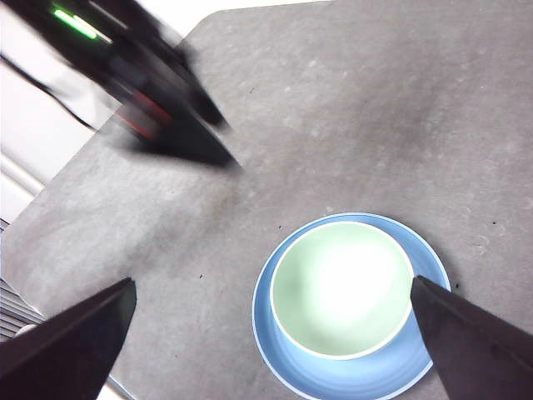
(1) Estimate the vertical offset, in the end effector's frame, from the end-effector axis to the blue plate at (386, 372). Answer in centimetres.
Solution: down by 20.0 centimetres
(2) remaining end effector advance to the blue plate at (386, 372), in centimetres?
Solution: 15.9 centimetres
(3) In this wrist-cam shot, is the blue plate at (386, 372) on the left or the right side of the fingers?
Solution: right
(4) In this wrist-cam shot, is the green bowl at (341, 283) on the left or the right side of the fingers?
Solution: right
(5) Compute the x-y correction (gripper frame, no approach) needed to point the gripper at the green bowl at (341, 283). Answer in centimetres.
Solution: right by 7.5 centimetres, down by 16.5 centimetres
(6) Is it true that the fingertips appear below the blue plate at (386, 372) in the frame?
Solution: no
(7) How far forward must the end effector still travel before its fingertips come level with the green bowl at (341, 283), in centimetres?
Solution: 24.8 centimetres
